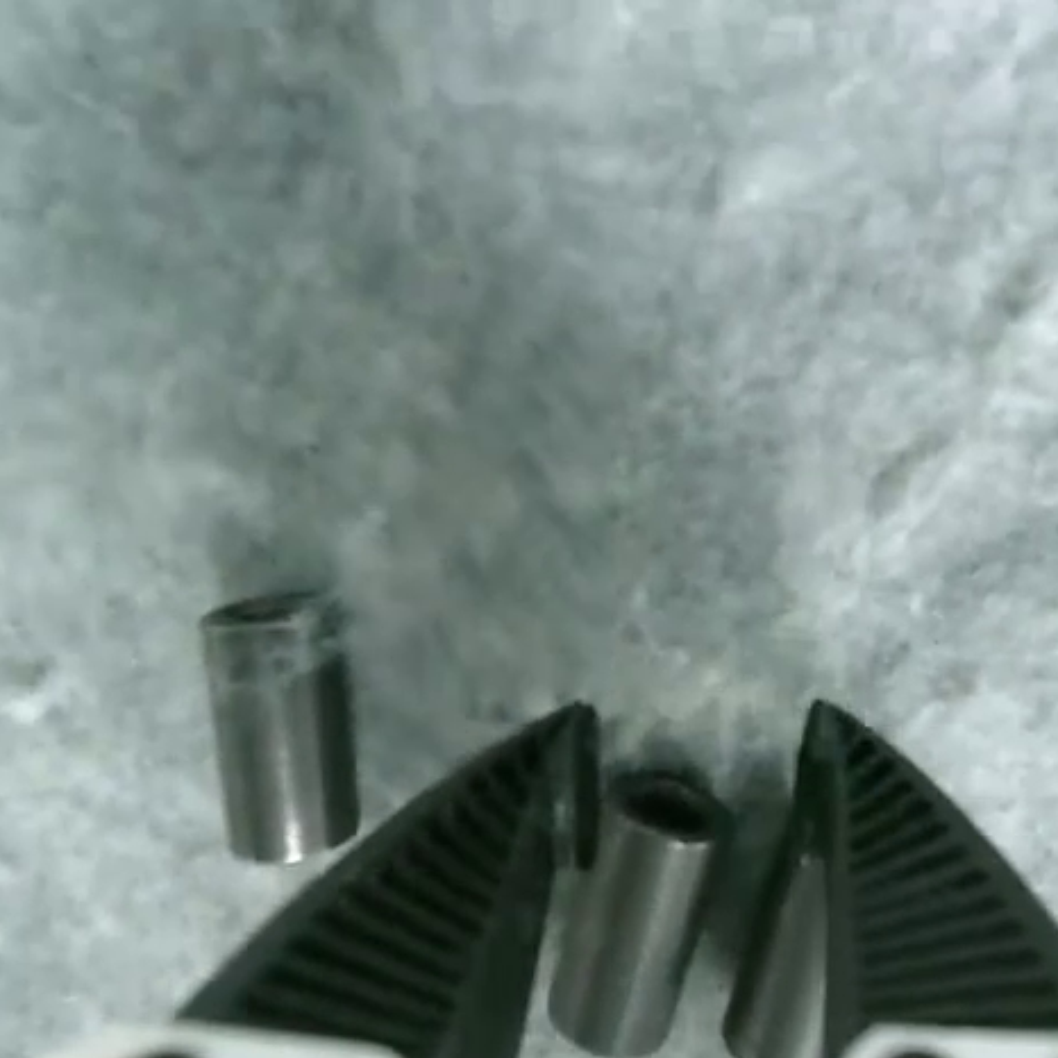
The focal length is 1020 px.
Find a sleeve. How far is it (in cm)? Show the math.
Pixel: (636, 918)
Endpoints: (573, 888), (699, 934)
Size in the image = √((699 − 573)² + (934 − 888)²) = 134 px
Actual size ≈ 1.8 cm
Distance = focal length × actual size / size in the image = 1020 × 1.8 / 134 = 13.7 cm
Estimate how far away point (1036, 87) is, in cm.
12.0
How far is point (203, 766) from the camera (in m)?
0.156
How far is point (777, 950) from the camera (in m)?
0.128
